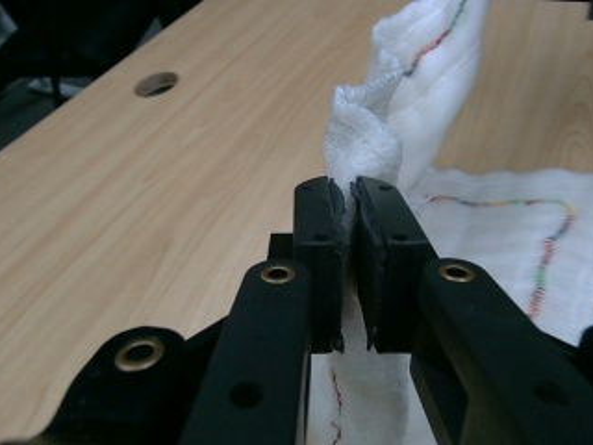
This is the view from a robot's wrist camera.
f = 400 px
Which one's nearer, the spot at pixel (364, 201) or the spot at pixel (567, 91)? -> spot at pixel (364, 201)
Where along the depth axis is the spot at pixel (286, 23), counting from the camera? [inches] Roughly is fine. -> 19
closer to camera: the spot at pixel (126, 119) or the spot at pixel (86, 355)? -> spot at pixel (86, 355)
How much farther away does the spot at pixel (110, 186) sit than the spot at pixel (521, 236)? [inches] Roughly is fine. -> 4
Next, the distance between the spot at pixel (110, 186) and the spot at pixel (521, 236). [inches] Roughly is fine. -> 12
